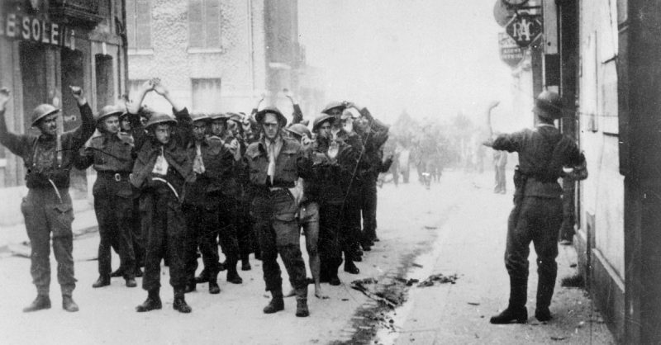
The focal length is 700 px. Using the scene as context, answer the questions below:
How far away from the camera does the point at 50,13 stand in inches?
594

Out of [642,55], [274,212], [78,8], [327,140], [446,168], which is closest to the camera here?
[642,55]

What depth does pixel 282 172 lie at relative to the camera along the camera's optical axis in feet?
22.2

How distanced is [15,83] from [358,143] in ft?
26.3

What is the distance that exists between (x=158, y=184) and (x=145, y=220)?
0.41m

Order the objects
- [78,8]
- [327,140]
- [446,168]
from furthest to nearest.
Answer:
[446,168], [78,8], [327,140]

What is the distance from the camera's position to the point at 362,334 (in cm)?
614

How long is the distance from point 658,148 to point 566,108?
630 cm

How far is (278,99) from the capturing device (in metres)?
28.7

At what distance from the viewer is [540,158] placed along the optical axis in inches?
243

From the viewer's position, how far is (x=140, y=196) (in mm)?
7426

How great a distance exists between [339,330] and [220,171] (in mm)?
3013

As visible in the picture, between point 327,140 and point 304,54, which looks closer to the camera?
point 327,140

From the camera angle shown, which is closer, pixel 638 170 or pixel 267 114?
pixel 638 170

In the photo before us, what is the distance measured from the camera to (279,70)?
87.8 feet

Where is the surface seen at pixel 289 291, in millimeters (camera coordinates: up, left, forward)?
(-1322, 453, 7781)

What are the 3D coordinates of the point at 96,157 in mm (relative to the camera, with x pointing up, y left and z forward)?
(181, 2767, 8305)

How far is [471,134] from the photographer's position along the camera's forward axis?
3941 cm

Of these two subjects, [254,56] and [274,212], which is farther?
[254,56]

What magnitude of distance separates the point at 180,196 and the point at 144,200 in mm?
375

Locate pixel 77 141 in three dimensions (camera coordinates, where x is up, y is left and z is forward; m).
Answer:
(0.30, 2.49, 6.90)

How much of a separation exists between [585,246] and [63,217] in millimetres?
5471

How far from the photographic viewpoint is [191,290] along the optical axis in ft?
25.9
